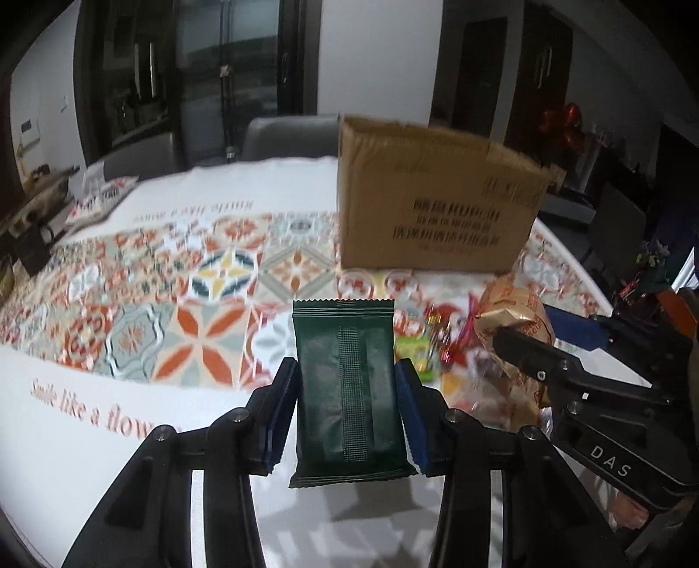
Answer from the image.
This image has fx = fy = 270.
Need depth of point column 340, row 171 from the camera. No need to be exact. Write numbers in words.
twenty-six centimetres

Need depth of point column 357, row 303 from the camera. No need to be exact. Write numbers in words.
fourteen centimetres

Need depth of point column 354, row 96 from the camera. No need to be exact. Write numbers in words.
one hundred five centimetres

